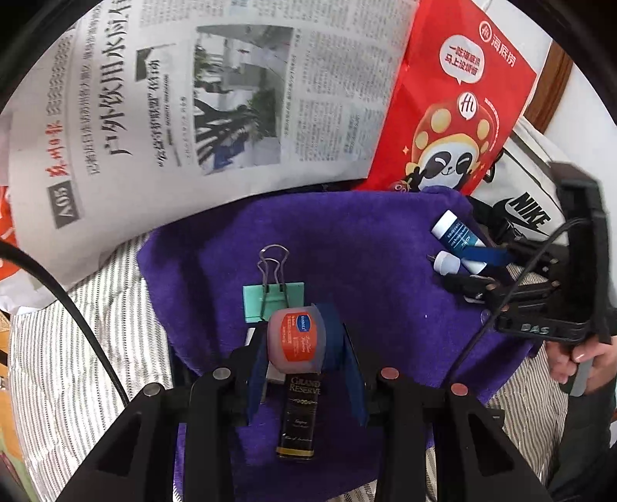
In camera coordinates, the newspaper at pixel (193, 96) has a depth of 10.2 centimeters.
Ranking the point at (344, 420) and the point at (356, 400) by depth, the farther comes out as the point at (344, 420).
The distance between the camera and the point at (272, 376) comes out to 13.1 centimeters.
